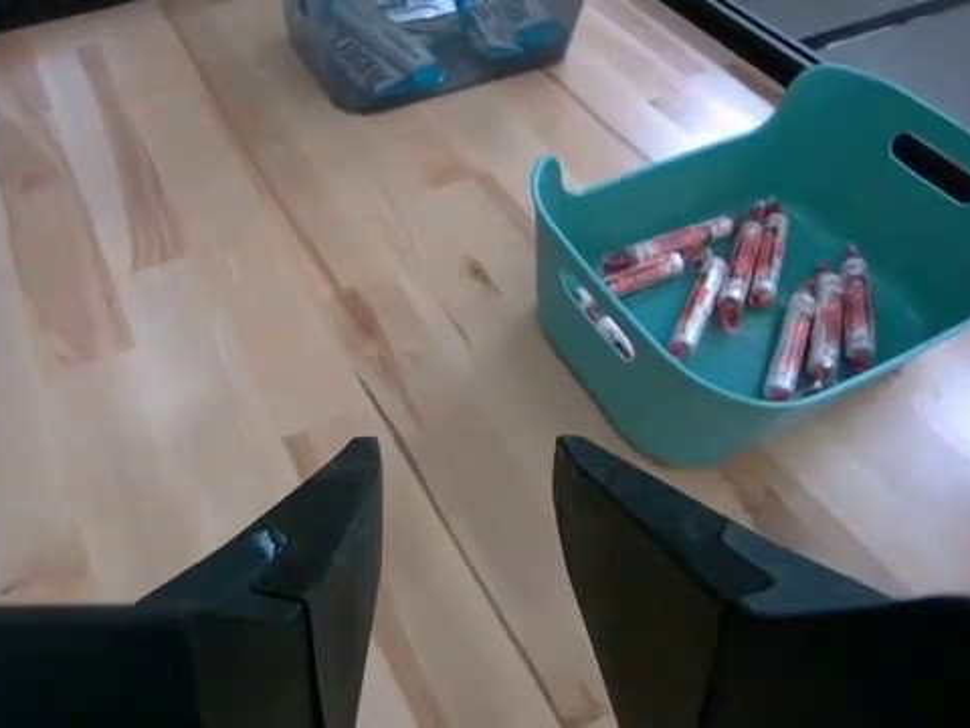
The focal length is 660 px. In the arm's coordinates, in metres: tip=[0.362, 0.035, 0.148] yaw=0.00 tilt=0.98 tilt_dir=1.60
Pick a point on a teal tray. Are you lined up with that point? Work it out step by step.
Teal tray: pixel (886, 180)
Where the gripper would land, going straight down: (469, 665)
Gap right in the image ≈ 0.214 m
Gap up in the image ≈ 0.213 m
Image right, in the arm's axes = (cos(yaw), sin(yaw)) = (cos(0.00), sin(0.00)) = (1.000, 0.000)
Image up, in the arm's axes = (-sin(yaw), cos(yaw)) = (0.000, 1.000)
Move = gap right · image right + gap up · image up = 0.214 · (1.000, 0.000) + 0.213 · (0.000, 1.000) = (0.214, 0.213) m
Goal = tip + move = (0.362, 0.035) + (0.214, 0.213) = (0.576, 0.248) m
Distance to move = √(0.214² + 0.213²) = 0.302 m
Lined up (within 0.02 m)? 0.302 ≥ 0.02, so no
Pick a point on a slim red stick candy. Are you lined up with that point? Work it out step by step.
Slim red stick candy: pixel (797, 322)
Where the gripper would land, going straight down: (469, 665)
Gap right in the image ≈ 0.161 m
Gap up in the image ≈ 0.148 m
Image right, in the arm's axes = (cos(yaw), sin(yaw)) = (cos(0.00), sin(0.00)) = (1.000, 0.000)
Image up, in the arm's axes = (-sin(yaw), cos(yaw)) = (0.000, 1.000)
Move = gap right · image right + gap up · image up = 0.161 · (1.000, 0.000) + 0.148 · (0.000, 1.000) = (0.161, 0.148) m
Goal = tip + move = (0.362, 0.035) + (0.161, 0.148) = (0.523, 0.183) m
Distance to move = √(0.161² + 0.148²) = 0.219 m
Lined up (within 0.02 m)? 0.219 ≥ 0.02, so no
